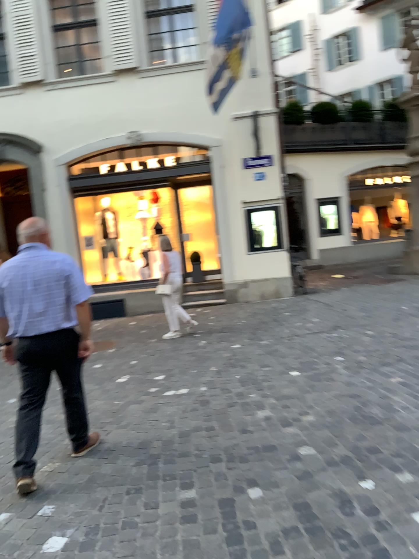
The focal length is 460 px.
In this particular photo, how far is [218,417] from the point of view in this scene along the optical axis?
11.8 feet

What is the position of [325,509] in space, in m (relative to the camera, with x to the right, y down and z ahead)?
(0.57, 1.14, 2.26)

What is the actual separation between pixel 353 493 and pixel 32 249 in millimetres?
2358

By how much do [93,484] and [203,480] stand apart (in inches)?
26.6

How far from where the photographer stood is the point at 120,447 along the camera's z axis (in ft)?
10.7

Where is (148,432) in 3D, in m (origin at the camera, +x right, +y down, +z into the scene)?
(-0.45, 1.19, 3.48)

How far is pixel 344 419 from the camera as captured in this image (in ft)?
10.6

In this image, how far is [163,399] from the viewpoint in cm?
419

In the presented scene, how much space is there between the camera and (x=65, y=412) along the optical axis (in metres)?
3.22

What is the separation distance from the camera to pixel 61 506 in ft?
8.56

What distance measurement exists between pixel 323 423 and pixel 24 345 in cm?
205

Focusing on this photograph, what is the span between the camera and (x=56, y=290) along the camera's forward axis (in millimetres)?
2943

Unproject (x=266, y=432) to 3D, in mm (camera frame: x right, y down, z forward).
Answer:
(396, 1091, 3189)

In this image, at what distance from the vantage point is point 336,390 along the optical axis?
3.79 meters

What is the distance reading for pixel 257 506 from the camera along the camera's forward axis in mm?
2352

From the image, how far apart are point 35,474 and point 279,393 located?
1.97 metres
